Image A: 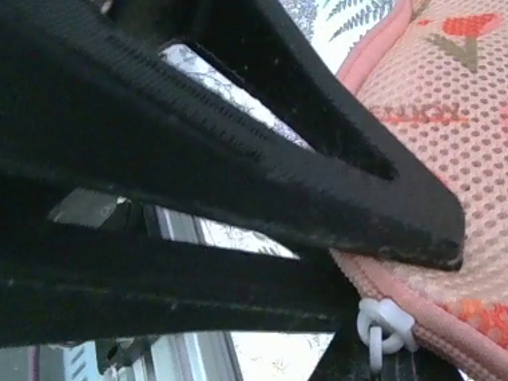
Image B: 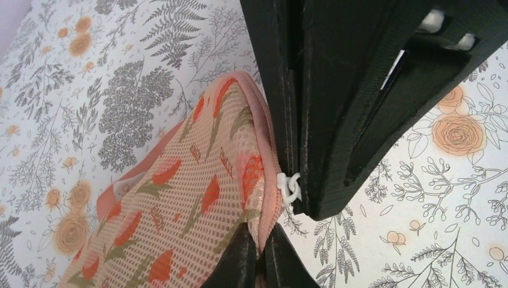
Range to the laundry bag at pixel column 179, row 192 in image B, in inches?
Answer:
6.2 in
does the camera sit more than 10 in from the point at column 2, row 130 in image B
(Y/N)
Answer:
Y
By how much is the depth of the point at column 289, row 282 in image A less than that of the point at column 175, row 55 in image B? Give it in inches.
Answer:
9.6 in
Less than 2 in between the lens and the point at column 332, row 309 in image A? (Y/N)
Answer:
N
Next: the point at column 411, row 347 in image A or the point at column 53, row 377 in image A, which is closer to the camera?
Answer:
The point at column 411, row 347 in image A
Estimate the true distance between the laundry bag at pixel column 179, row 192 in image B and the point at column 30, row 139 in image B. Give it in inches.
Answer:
12.9 in
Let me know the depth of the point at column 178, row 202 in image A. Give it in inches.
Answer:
3.0 in
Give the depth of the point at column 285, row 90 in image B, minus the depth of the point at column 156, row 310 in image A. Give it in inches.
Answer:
-0.8 in
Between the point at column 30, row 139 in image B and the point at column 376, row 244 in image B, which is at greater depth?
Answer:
The point at column 30, row 139 in image B
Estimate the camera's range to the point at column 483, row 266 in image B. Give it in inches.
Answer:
7.5 in
